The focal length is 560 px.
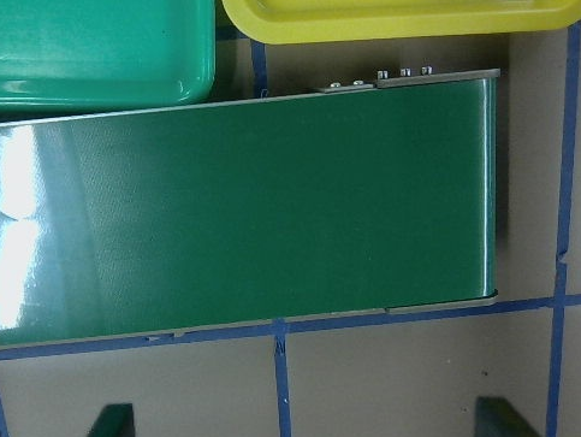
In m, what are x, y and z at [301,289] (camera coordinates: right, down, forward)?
(0.007, 0.048, 0.380)

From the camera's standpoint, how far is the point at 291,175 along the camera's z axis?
361 millimetres

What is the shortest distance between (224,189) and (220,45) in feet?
0.380

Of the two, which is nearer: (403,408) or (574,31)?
(574,31)

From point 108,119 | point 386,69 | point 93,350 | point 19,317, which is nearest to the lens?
point 108,119

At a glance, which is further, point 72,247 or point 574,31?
point 574,31

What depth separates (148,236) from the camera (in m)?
0.364

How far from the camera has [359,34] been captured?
38.1cm

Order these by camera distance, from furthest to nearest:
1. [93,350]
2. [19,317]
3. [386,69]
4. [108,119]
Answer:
[93,350] → [386,69] → [19,317] → [108,119]

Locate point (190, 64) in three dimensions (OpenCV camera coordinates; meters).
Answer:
(-0.070, -0.108, 0.388)

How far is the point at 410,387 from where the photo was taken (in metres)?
0.492

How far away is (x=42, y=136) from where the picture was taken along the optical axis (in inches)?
13.50

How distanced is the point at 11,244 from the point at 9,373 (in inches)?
6.20

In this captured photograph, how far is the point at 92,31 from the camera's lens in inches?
15.29

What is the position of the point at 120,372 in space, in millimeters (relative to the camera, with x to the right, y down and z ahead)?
(-142, 129, 464)

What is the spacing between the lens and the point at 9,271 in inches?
14.26

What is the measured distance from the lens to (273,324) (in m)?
0.464

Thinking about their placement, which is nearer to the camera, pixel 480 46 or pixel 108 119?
pixel 108 119

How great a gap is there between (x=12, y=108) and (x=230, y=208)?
0.552 feet

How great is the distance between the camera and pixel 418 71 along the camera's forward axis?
422 millimetres

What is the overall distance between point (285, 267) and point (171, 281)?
7.7 centimetres

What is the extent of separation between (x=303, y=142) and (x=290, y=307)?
112 millimetres

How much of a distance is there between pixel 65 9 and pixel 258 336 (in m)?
0.290
